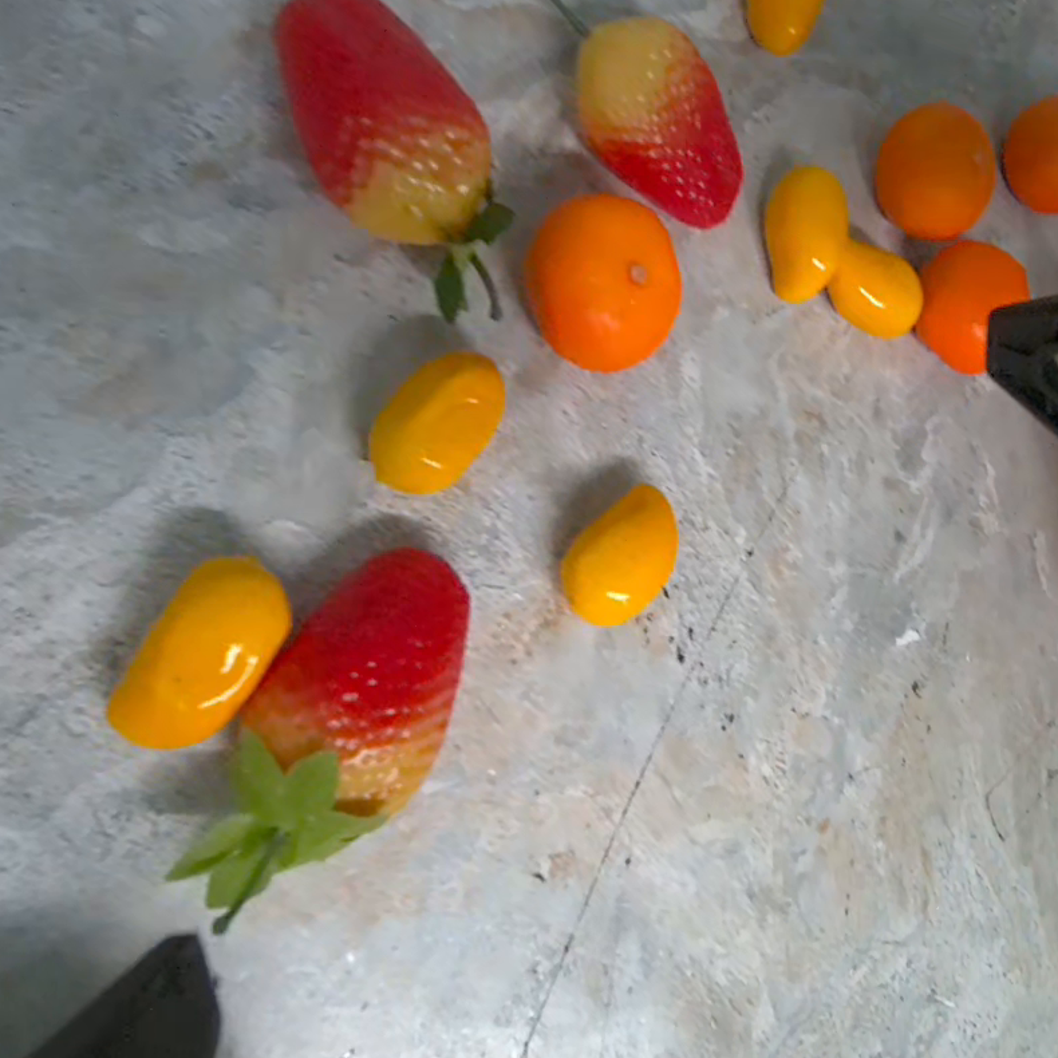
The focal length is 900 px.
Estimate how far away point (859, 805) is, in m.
0.29
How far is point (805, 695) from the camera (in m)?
0.28
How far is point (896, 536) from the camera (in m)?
0.31
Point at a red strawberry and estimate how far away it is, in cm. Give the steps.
Pixel: (342, 719)
Endpoints: (253, 693), (409, 800)
Apparent size = √((409 − 253)² + (800 − 693)²) = 189 px
Physical size ≈ 3.8 cm
Distance = focal length × physical size ÷ apparent size = 900 × 3.8 ÷ 189 = 18.1 cm
